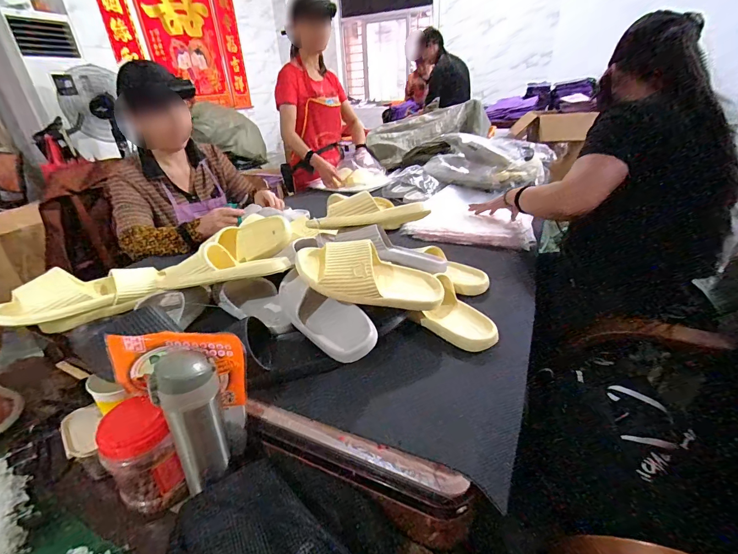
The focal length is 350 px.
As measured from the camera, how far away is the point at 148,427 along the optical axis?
464mm

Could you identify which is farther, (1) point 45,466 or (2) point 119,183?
(2) point 119,183

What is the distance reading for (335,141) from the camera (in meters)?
1.610

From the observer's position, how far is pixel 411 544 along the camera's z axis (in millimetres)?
436

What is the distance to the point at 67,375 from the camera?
2.350ft

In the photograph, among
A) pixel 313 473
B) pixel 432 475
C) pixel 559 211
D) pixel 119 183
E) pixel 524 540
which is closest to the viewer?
pixel 432 475

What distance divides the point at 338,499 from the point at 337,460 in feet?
0.162

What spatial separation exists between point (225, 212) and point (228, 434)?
0.647 m

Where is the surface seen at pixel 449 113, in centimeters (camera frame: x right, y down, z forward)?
(39.3, -79.3, 168.8)

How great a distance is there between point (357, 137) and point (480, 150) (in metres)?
0.682

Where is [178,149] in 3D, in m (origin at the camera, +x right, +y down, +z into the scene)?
(-0.587, -0.393, 1.075)

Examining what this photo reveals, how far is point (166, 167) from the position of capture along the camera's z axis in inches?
42.61

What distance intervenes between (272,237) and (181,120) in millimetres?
581

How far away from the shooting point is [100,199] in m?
1.392

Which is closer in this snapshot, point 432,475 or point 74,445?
point 432,475

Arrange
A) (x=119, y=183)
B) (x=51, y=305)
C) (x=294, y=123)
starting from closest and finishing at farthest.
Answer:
(x=51, y=305), (x=119, y=183), (x=294, y=123)

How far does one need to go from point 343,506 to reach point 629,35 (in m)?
1.131

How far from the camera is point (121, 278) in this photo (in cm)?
72.8

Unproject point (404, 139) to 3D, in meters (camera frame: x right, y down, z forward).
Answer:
(0.178, -0.683, 1.726)

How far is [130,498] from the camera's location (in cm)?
46.4

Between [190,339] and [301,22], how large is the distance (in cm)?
142.6

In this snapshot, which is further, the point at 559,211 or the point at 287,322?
the point at 559,211

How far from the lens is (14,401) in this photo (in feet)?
2.021
